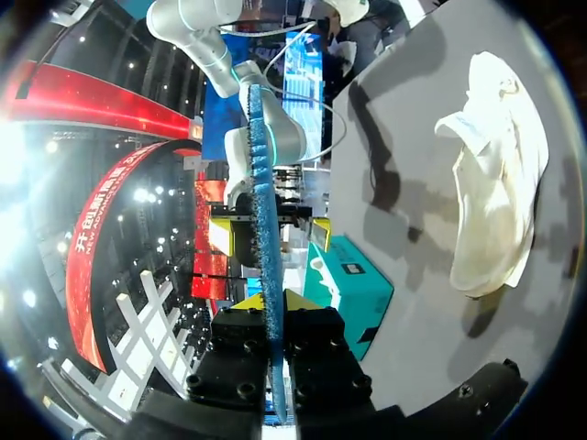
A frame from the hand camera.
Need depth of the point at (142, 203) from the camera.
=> 4.73 metres
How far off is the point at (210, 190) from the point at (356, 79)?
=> 7.12 metres
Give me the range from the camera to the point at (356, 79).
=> 0.54 metres
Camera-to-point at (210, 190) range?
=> 6.92 metres
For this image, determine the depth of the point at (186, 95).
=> 5.62 metres
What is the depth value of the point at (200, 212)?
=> 6.97 metres
